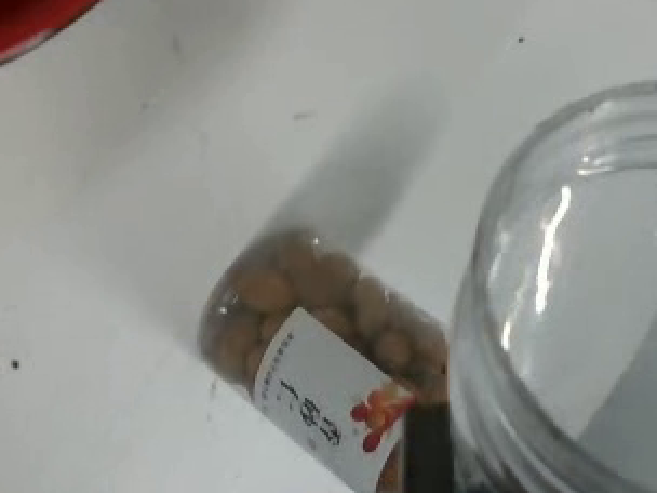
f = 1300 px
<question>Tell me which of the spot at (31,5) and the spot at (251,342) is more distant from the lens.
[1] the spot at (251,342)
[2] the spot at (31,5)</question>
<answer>1</answer>
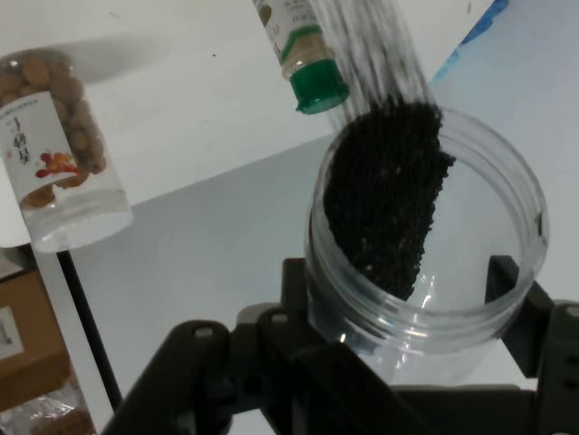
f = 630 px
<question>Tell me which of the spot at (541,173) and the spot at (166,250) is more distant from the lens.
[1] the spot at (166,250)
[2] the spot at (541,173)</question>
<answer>1</answer>
